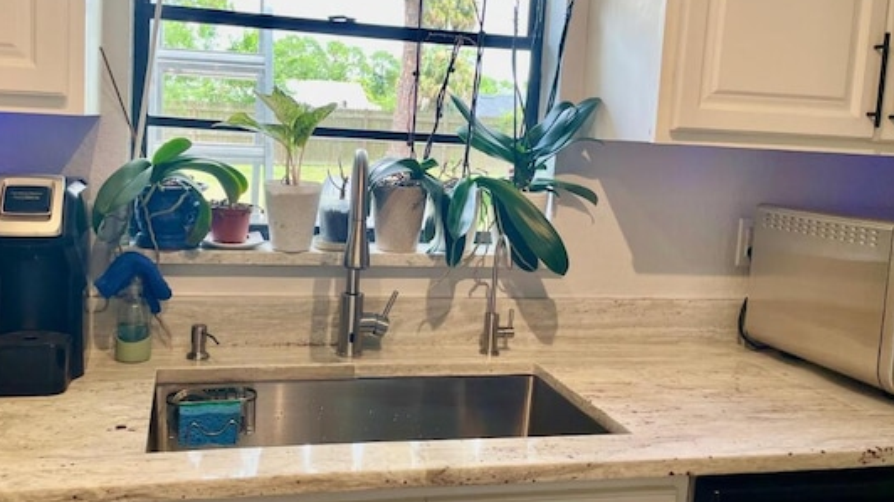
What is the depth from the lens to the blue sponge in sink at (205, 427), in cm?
151.0
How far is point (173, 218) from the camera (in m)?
1.643
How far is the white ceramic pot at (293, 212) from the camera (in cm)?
170.9
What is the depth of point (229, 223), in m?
1.713
